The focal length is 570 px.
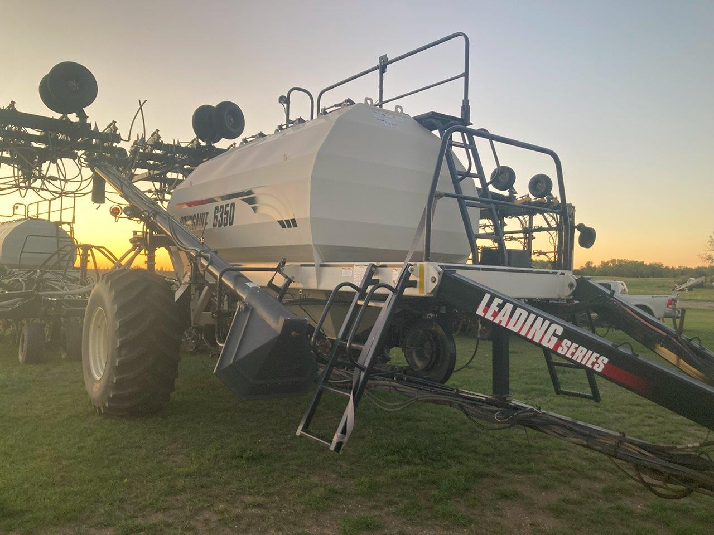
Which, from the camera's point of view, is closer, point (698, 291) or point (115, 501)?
point (115, 501)

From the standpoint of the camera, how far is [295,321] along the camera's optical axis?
13.4ft

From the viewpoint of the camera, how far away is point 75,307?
9.60m

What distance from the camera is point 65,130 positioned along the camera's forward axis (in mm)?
8742

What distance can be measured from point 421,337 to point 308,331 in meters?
0.99

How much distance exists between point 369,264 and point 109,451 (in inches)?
108

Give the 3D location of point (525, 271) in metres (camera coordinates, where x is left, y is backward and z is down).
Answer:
(-1.44, -4.86, 0.03)

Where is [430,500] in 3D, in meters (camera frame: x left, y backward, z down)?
(-0.54, -4.14, 1.69)

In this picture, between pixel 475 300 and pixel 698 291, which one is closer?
pixel 475 300

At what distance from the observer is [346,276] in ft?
15.8

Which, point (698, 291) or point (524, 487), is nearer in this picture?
point (524, 487)

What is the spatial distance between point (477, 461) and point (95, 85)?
769cm

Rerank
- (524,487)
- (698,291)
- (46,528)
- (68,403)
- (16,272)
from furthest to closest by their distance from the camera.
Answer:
(698,291) → (16,272) → (68,403) → (524,487) → (46,528)

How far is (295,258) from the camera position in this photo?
5.65 meters

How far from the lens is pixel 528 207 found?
495 cm

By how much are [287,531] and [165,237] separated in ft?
15.8

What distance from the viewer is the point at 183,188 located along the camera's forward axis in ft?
26.8

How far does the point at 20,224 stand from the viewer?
12625 millimetres

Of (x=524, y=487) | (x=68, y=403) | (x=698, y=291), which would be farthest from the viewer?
(x=698, y=291)

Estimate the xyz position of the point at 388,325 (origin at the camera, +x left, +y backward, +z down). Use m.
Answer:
(-0.22, -3.95, 0.40)

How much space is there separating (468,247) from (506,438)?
2055 millimetres

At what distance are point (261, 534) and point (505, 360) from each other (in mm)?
2177

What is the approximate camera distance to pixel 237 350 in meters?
4.18
